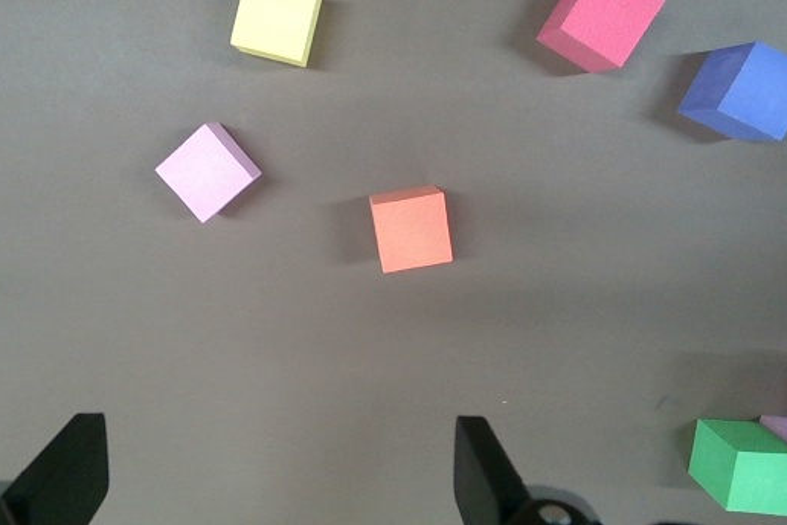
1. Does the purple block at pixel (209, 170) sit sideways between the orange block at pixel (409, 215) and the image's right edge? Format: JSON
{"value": "no"}
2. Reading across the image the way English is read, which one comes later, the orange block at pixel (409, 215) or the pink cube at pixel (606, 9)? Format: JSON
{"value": "the pink cube"}
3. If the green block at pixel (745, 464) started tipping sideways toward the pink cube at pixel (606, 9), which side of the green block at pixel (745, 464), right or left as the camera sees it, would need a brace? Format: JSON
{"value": "left"}
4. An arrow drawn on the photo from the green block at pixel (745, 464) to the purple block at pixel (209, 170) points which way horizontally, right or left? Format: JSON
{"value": "left"}
